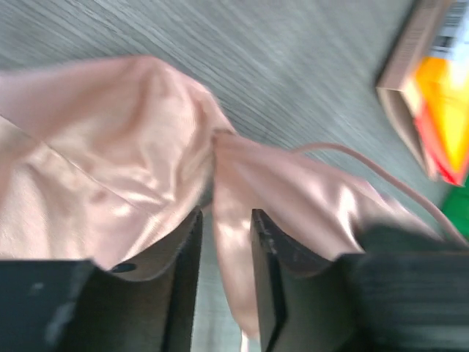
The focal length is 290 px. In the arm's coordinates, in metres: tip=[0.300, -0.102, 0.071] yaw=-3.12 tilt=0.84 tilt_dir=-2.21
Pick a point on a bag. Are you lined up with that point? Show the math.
Bag: at (113, 143)
Where the gripper would land, going straight down: (184, 188)
Offset right in the image ≈ -0.042 m
Offset up in the image ≈ 0.033 m
Image right, in the arm's axes = (cos(yaw), sin(yaw)) = (cos(-3.12), sin(-3.12)) = (-1.000, -0.022)
Image up, in the arm's axes = (-sin(yaw), cos(yaw)) = (0.022, -1.000)
Move = offset right × image right + offset up × image up = -0.042 × (-1.000, -0.022) + 0.033 × (0.022, -1.000) = (0.043, -0.032) m
Target = tip + move = (0.300, -0.102) + (0.043, -0.032) = (0.343, -0.134) m
Length of the move = √(0.043² + (-0.032)²) = 0.054 m
Lined up (within 0.02 m)? 0.054 ≥ 0.02, so no
